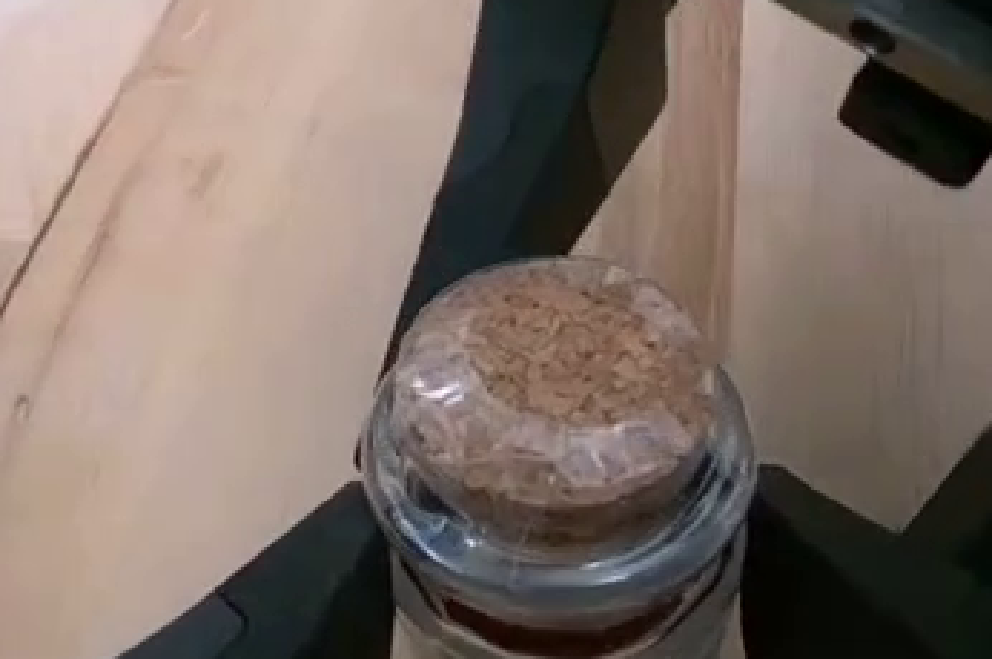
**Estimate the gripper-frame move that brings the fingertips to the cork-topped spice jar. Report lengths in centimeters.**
left: 0.4 cm, up: 2.0 cm and back: 2.5 cm

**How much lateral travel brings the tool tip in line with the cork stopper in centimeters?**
left: 0.4 cm

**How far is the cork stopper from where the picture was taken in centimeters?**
8.4 cm

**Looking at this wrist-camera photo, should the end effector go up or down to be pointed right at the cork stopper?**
up

